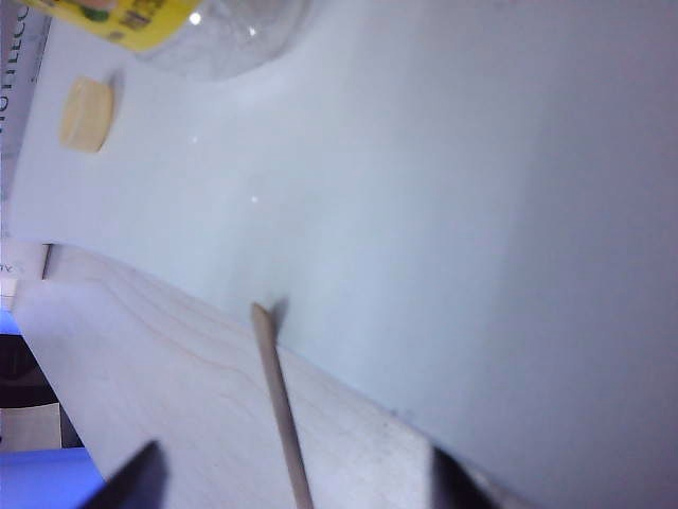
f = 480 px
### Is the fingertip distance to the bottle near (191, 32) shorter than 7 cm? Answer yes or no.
no

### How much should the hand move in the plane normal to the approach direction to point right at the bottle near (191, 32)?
left: 2.8 cm, up: 6.7 cm

